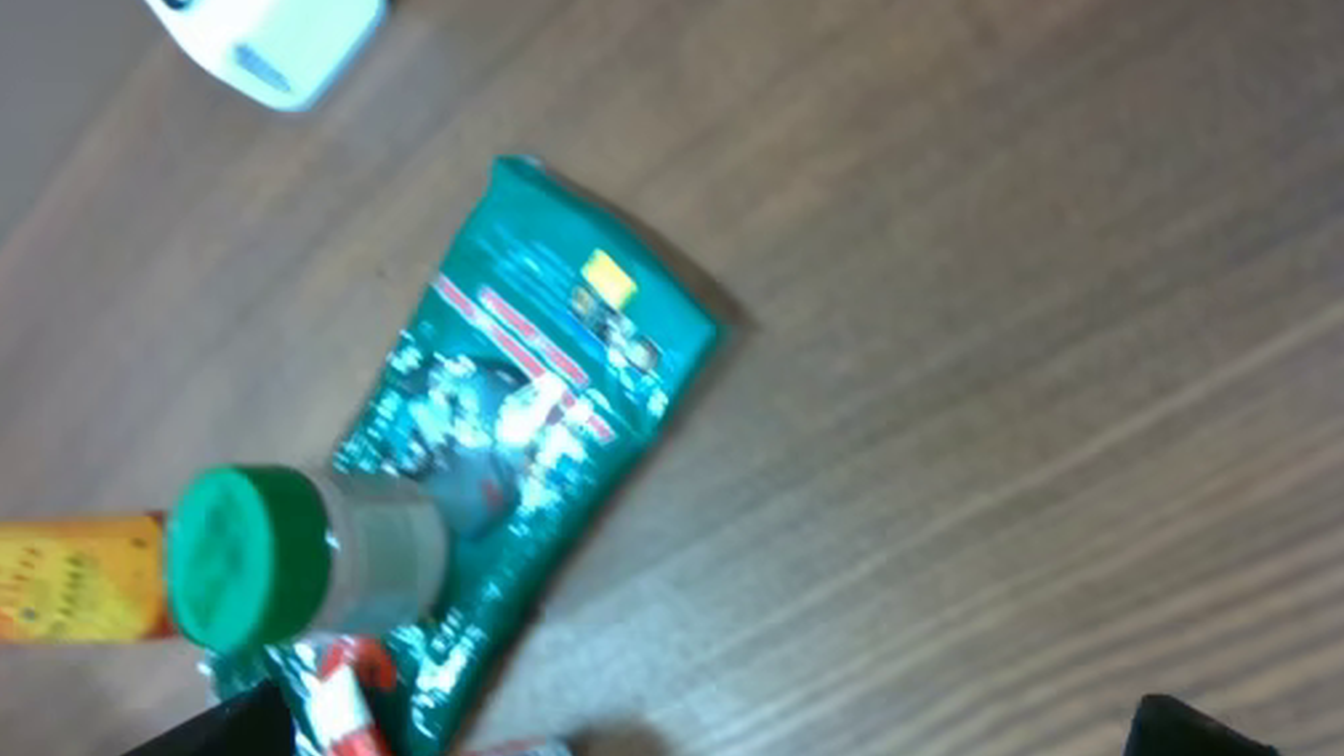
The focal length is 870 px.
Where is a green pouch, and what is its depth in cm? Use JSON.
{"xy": [560, 339], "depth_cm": 33.0}
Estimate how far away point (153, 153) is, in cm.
52.7
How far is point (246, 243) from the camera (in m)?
0.469
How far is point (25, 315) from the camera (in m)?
0.583
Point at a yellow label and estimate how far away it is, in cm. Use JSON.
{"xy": [67, 584], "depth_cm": 35.5}
